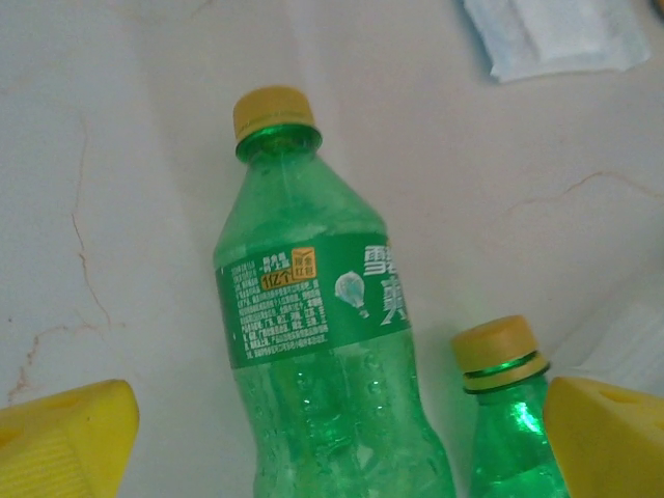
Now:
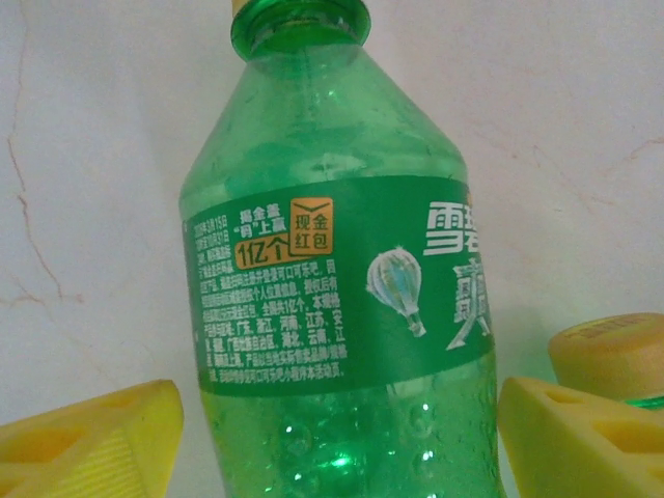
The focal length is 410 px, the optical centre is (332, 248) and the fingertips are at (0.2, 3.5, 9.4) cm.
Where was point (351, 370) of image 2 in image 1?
[331, 337]
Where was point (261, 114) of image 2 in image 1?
[262, 202]
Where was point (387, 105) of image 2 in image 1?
[338, 193]
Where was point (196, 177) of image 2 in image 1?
[225, 242]
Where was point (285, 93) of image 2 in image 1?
[275, 189]
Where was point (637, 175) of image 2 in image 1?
[512, 225]
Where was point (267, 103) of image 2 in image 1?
[264, 195]
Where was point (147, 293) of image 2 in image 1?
[174, 319]
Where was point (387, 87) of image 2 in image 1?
[337, 182]
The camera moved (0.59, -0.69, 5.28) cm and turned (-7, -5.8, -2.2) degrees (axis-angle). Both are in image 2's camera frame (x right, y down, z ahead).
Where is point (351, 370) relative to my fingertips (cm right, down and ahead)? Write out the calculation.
Match in image 1: (331, 337)
Lens distortion: small
With the camera's turn undone = (331, 337) rotated by (7, 5.8, 2.2) degrees = (370, 287)
Shift in y = 287 - 370 = -83 px
Pixels from centre = 287 - 248 = 39 px
Depth = (focal length * move down - pixels from centre * move ahead) / shift = (410 * (-0.69) - 39 * 5.28) / (-83) = (-282.9 - 205.92) / (-83) = -488.82 / (-83) = 5.9 cm
Right of the camera = (x - centre x) * depth / focal length = (351 - 332) * 5.9 / 410 = 0.3 cm
Down from the camera = (y - centre y) * depth / focal length = (370 - 248) * 5.9 / 410 = 1.8 cm
Offset = (right, down, depth) - fingertips = (0.3, 1.8, 5.9) - (0.2, 3.5, 9.4) = (0.1, -1.7, -3.5) cm
Between the fingers? no
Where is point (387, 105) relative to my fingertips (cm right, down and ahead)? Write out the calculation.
Match in image 1: (338, 193)
Lens distortion: small
With the camera's turn undone = (338, 193) rotated by (7, 5.8, 2.2) degrees = (384, 141)
Shift in y = 141 - 105 = 36 px
Pixels from centre = 141 - 248 = -107 px
Depth = (focal length * move down - pixels from centre * move ahead) / shift = (410 * (-0.69) - (-107) * 5.28) / 36 = (-282.9 - (-564.96)) / 36 = 282.06 / 36 = 7.8 cm
Right of the camera = (x - centre x) * depth / focal length = (387 - 332) * 7.8 / 410 = 1.0 cm
Down from the camera = (y - centre y) * depth / focal length = (105 - 248) * 7.8 / 410 = -2.7 cm
Offset = (right, down, depth) - fingertips = (1.0, -2.7, 7.8) - (0.2, 3.5, 9.4) = (0.8, -6.2, -1.6) cm
Between the fingers? no
